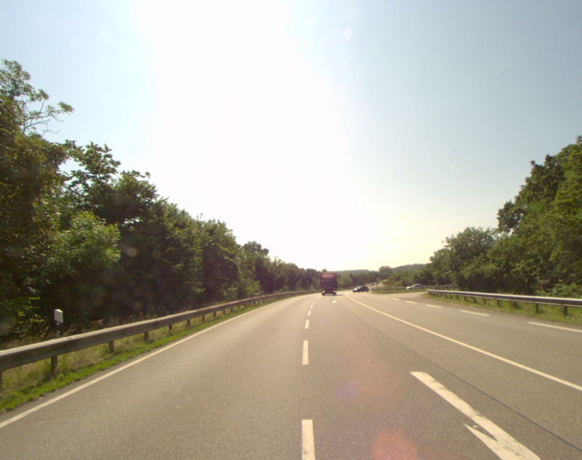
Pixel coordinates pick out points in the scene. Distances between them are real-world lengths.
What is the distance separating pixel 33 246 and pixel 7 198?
1.88m

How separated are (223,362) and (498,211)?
58.6 metres

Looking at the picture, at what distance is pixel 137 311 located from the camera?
63.5 ft

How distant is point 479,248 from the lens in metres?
47.9

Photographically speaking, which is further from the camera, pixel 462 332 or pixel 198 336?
pixel 198 336

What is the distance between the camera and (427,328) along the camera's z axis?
40.5ft

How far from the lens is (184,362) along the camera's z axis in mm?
8031

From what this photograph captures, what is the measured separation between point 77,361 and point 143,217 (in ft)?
41.1

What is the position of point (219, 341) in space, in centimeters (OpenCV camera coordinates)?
(-214, 336, 1096)

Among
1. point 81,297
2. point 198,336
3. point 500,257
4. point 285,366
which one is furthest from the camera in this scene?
point 500,257

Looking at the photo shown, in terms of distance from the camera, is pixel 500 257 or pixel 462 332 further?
pixel 500 257

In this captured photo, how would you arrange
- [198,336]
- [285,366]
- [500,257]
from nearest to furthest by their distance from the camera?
1. [285,366]
2. [198,336]
3. [500,257]

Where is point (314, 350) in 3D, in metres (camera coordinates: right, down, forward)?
(0.57, 2.97, 8.83)

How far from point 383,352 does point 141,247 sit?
1520 cm

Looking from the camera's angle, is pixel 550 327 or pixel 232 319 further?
pixel 232 319

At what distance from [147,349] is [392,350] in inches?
251

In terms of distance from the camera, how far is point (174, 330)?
1378 centimetres

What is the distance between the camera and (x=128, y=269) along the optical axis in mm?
20174

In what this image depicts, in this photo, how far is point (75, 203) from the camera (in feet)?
69.9

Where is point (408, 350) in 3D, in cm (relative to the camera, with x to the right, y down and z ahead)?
(281, 287, 844)

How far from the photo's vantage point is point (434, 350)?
325 inches

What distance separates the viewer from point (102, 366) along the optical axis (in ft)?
26.1

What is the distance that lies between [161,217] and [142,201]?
4.32 feet
